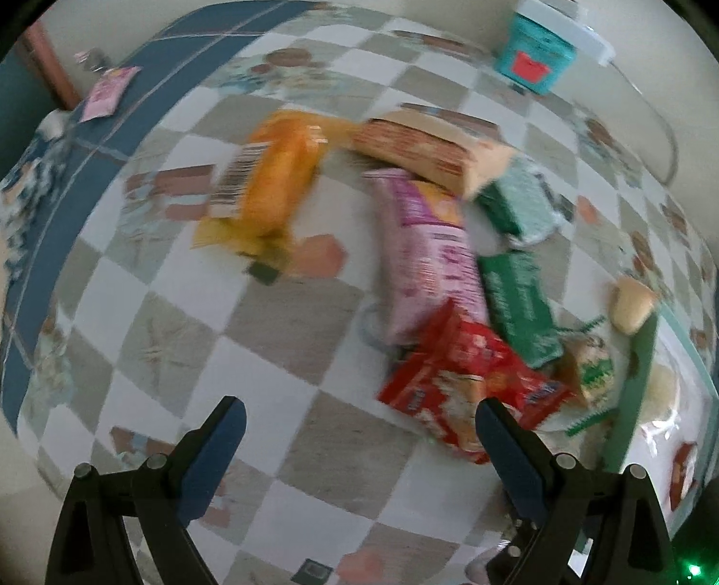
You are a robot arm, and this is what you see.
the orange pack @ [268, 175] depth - 15.0 cm
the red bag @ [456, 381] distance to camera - 12.9 cm
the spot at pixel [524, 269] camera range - 16.3 cm
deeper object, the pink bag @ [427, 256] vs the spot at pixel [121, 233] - the spot at pixel [121, 233]
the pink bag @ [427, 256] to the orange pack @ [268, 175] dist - 9.6 cm
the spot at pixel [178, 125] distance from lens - 20.5 cm
